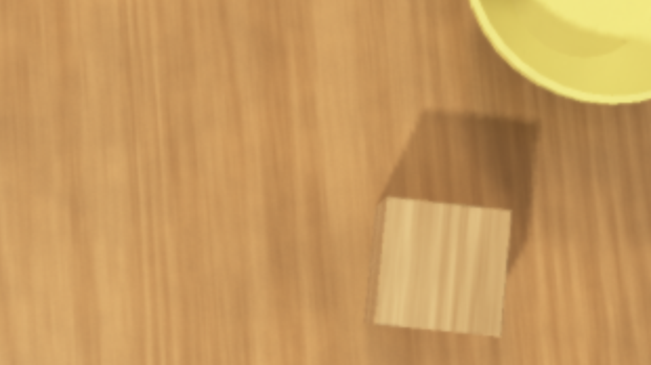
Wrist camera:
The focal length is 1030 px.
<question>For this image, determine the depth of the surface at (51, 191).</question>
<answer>About 418 millimetres from the camera.</answer>
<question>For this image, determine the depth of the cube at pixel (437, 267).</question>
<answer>About 375 millimetres from the camera.</answer>
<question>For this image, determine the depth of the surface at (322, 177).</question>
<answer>About 424 millimetres from the camera.</answer>
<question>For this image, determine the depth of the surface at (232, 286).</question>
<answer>About 417 millimetres from the camera.</answer>
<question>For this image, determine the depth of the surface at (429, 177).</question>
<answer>About 427 millimetres from the camera.</answer>
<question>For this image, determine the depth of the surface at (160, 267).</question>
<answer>About 417 millimetres from the camera.</answer>
